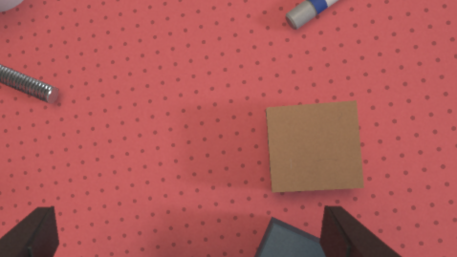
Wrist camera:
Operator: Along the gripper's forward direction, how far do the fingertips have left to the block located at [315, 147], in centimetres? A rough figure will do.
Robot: 6 cm
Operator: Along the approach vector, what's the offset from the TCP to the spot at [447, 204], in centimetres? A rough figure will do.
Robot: 6 cm
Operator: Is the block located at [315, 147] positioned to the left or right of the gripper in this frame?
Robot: Right
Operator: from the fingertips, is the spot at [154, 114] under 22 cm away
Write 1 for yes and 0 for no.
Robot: 1
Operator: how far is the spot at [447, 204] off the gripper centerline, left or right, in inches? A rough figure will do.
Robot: 5 in right
